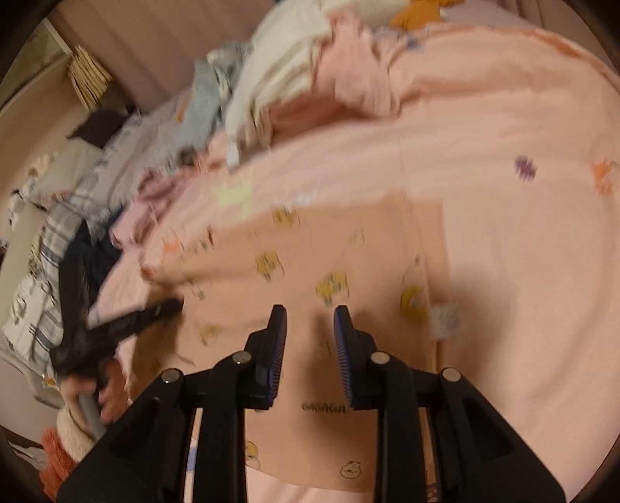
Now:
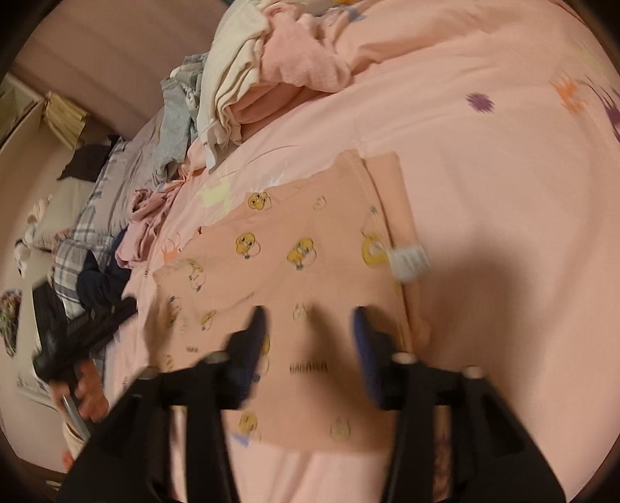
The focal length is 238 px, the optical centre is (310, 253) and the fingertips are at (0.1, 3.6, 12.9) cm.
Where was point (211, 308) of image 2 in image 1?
[216, 322]
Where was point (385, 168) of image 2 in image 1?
[430, 217]
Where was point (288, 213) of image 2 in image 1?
[319, 240]
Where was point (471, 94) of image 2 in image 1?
[515, 156]
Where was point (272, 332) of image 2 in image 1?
[287, 368]
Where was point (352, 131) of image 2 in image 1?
[397, 168]
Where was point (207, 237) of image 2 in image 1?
[219, 240]
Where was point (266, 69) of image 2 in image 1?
[321, 80]
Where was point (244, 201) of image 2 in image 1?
[267, 213]
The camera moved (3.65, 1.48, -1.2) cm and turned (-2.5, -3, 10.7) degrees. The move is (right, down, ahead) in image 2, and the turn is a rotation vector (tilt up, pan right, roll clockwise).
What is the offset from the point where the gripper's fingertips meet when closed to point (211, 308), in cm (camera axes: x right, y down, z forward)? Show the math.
Match in image 1: (216, 322)
Lens distortion: small
Without the rotation = (216, 322) rotated by (2.5, 3, -10.7) degrees = (244, 324)
Shift in x = 244 - 211 = 33 px
Pixels from centre = 244 - 310 = -66 px
Depth = (focal length × move right - pixels from centre × move ahead) / shift = (238 × 3.65 - (-66) × (-1.2)) / 33 = (868.7 - 79.2) / 33 = 789.5 / 33 = 23.9 cm
Right of the camera ≈ -10.8 cm
Down from the camera ≈ 6.0 cm
From the fingertips = (right, down, depth) - fingertips = (-10.8, 6.0, 23.9) - (0.1, 3.6, 12.9) = (-10.9, 2.4, 11.0) cm
Between the fingers? no
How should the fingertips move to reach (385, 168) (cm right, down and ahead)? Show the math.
Match in image 1: (430, 217)
Lens distortion: too large to triangulate
Estimated depth ≈ 17.6 cm
Right of the camera ≈ 6.0 cm
Down from the camera ≈ -6.8 cm
From the fingertips = (right, down, depth) - fingertips = (6.0, -6.8, 17.6) - (0.1, 3.6, 12.9) = (5.9, -10.4, 4.7) cm
Between the fingers? no
